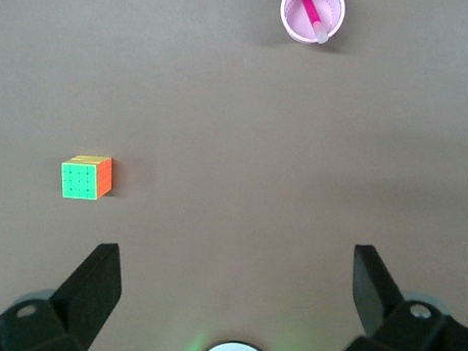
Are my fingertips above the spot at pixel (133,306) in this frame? yes
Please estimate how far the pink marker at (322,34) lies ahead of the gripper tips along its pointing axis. 40.6 centimetres
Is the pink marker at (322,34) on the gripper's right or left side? right
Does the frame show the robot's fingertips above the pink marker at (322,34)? no
